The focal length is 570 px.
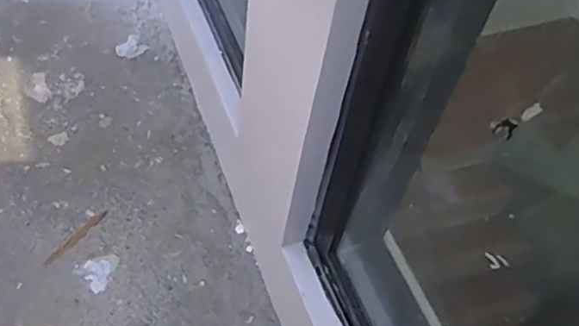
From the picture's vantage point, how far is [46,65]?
1.205 meters

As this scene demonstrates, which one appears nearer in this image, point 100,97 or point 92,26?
point 100,97

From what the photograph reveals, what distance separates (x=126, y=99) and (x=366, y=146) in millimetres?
714

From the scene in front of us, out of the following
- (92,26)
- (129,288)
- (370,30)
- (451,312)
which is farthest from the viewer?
(451,312)

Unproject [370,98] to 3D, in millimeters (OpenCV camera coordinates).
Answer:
(72, -60, 565)

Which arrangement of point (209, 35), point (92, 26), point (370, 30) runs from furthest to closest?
point (92, 26) > point (209, 35) > point (370, 30)

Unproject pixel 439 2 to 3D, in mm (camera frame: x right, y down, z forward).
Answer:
(111, -123, 476)

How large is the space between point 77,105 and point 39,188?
22.0cm

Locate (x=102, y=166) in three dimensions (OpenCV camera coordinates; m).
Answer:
(-0.365, 0.005, 1.057)

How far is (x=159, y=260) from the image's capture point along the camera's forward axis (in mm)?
956

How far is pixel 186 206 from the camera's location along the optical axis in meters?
1.023

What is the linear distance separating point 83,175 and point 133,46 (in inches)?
14.33

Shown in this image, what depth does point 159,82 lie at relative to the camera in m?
1.201

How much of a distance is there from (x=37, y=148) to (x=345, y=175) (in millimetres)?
699

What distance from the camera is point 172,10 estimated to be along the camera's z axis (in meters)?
1.319

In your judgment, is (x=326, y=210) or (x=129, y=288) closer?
(x=326, y=210)

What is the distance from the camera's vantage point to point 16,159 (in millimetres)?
1049

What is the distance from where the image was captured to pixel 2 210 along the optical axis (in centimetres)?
96.9

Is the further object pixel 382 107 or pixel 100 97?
pixel 100 97

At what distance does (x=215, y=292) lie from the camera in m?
0.926

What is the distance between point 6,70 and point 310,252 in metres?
0.829

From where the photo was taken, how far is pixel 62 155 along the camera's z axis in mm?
1070

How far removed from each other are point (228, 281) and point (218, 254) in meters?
0.054
